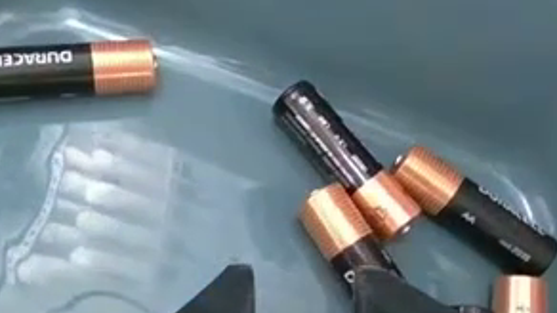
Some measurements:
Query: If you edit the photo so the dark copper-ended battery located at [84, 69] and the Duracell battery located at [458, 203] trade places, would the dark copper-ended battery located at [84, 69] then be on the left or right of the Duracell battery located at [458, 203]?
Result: right
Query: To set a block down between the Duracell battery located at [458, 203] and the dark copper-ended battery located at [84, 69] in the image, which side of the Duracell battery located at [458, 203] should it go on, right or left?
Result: left
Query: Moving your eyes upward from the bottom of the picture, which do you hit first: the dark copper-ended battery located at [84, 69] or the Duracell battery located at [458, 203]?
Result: the Duracell battery
